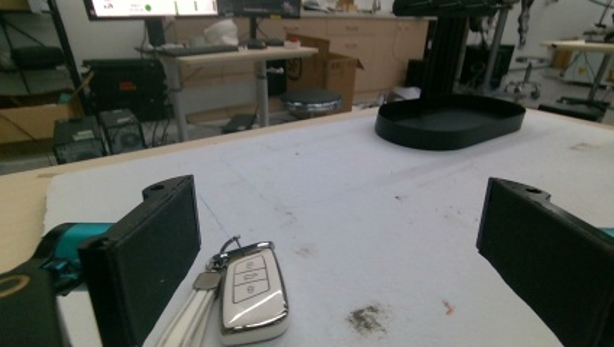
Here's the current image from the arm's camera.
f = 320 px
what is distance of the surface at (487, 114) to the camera Approx. 59.8 cm
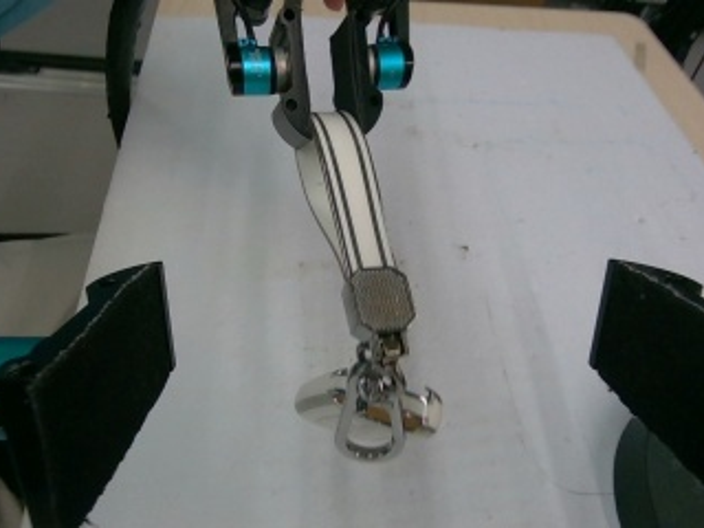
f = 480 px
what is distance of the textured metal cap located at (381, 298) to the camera Approx. 11.4 cm
